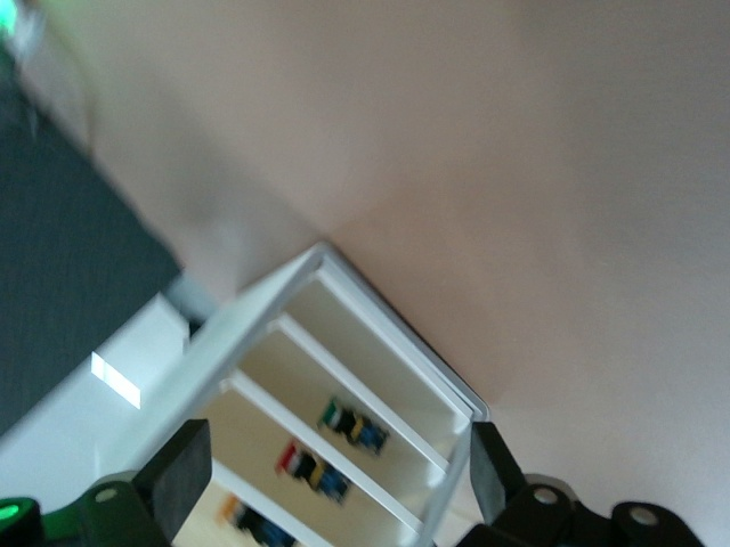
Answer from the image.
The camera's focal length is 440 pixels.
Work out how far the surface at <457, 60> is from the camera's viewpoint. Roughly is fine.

Approximately 238mm

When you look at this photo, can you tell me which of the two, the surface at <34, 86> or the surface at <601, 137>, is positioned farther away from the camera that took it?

The surface at <34, 86>

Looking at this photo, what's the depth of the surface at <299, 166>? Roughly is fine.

Approximately 381mm

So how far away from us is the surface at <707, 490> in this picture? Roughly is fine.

Approximately 393mm

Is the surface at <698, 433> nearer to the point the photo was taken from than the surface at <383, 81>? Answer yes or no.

No

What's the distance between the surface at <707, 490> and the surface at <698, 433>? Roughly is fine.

Approximately 94mm

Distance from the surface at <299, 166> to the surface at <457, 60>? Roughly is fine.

Approximately 181mm

